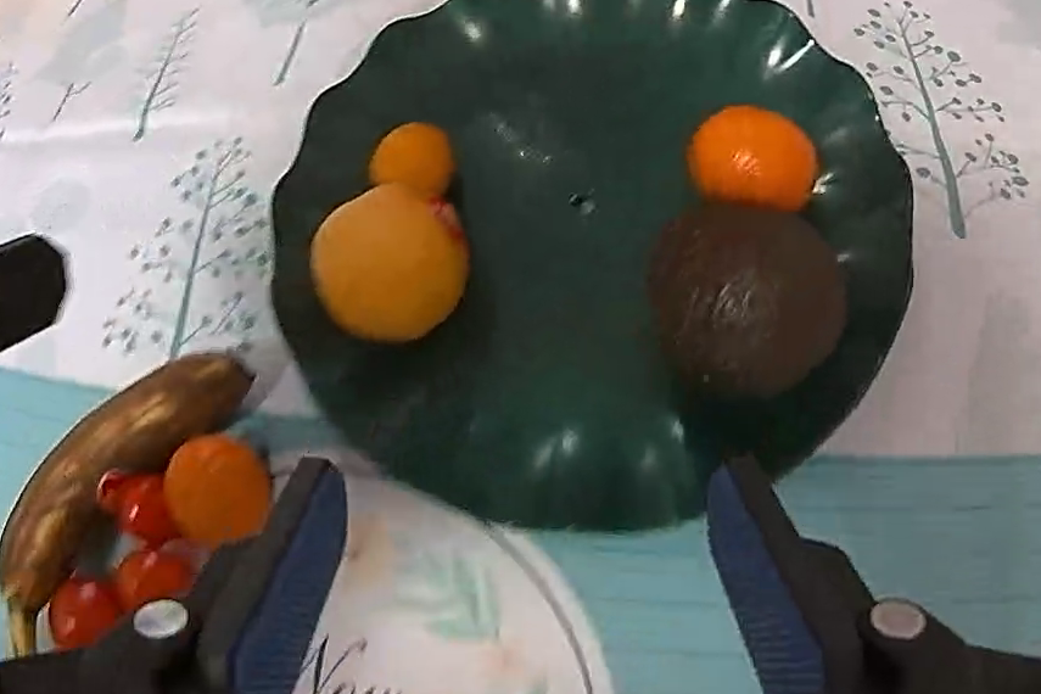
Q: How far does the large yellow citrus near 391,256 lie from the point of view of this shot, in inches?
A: It's 9.3 in away.
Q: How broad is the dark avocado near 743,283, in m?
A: About 0.060 m, judging by the image.
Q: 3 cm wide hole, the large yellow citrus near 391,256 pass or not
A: no
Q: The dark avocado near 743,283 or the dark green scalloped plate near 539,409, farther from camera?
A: It's the dark green scalloped plate.
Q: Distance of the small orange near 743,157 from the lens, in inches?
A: Roughly 9.5 in.
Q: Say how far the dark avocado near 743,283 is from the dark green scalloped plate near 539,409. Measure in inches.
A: Just about 3.4 in.
